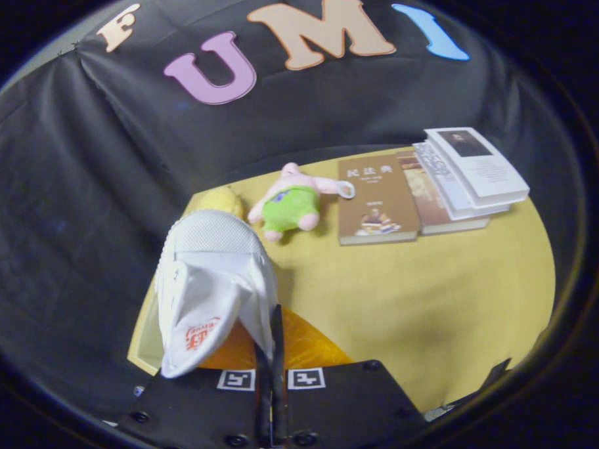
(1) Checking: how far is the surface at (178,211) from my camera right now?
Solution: roughly 35.4 inches
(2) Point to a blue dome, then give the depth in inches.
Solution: blue dome not found
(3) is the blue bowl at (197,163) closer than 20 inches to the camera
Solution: not in frame
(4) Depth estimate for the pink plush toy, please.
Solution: roughly 17.0 inches
